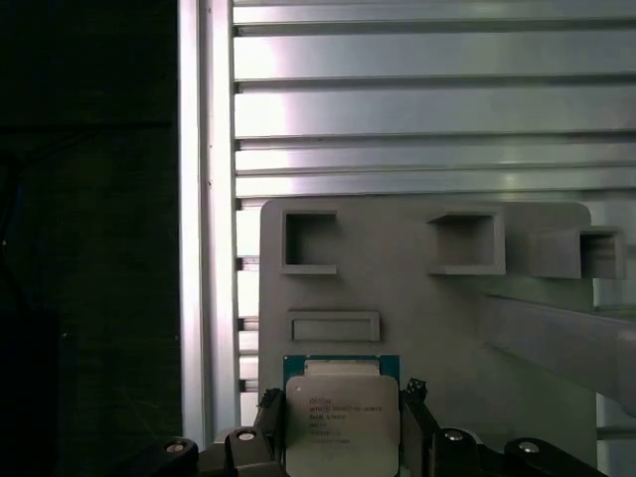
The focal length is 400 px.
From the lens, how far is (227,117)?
26.5cm

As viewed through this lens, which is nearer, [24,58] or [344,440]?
[344,440]

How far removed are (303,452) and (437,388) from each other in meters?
0.14

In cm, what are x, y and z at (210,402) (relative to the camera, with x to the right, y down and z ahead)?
(-7.1, 10.5, 26.0)

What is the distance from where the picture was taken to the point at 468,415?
0.25 metres

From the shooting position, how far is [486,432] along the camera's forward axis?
0.25 m

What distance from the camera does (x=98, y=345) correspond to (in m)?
1.07

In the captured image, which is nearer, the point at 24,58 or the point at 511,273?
the point at 511,273

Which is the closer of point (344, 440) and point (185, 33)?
point (344, 440)

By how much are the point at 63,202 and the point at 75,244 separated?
4.92 inches

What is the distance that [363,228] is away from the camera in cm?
25.7

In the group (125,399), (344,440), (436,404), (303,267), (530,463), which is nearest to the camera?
(530,463)

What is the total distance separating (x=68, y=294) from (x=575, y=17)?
1.22 meters

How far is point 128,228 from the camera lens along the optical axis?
3.545ft

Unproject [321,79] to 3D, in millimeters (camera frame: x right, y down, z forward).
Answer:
(3, -112, 267)

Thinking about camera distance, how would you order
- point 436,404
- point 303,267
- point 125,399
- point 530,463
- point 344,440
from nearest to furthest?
point 530,463 < point 344,440 < point 303,267 < point 436,404 < point 125,399

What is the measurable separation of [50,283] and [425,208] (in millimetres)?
1159

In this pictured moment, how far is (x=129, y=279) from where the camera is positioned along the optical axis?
1073 millimetres

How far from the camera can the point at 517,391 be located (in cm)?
25.3

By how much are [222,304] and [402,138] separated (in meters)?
0.17

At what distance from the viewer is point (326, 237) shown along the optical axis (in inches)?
10.12

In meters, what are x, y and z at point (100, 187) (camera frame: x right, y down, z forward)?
(-0.600, -0.157, 1.087)

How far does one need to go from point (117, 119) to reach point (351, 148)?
3.455 feet
